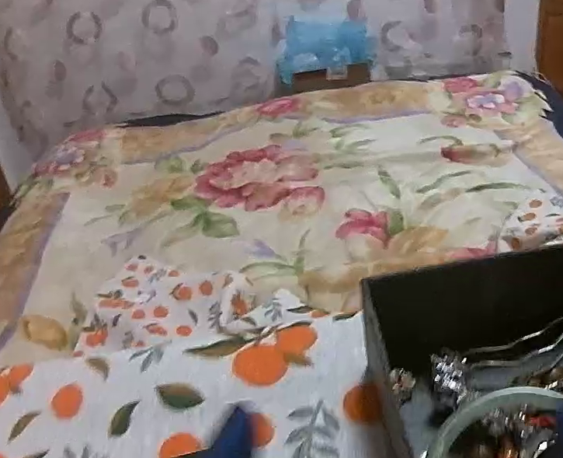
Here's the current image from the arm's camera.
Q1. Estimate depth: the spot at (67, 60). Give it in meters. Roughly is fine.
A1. Maybe 1.79 meters.

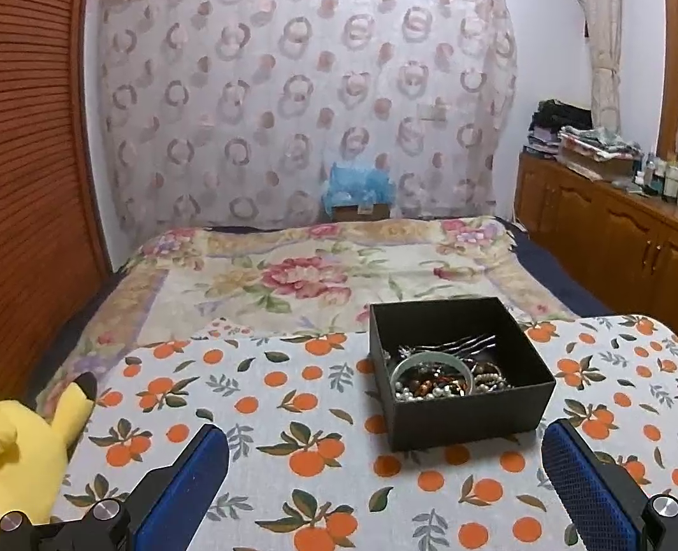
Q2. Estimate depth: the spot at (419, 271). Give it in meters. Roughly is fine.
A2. Maybe 1.20 meters.

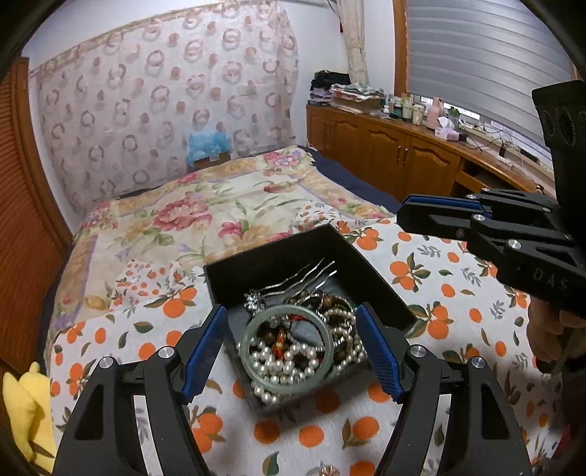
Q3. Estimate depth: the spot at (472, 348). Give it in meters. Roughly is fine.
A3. Maybe 0.17 meters.

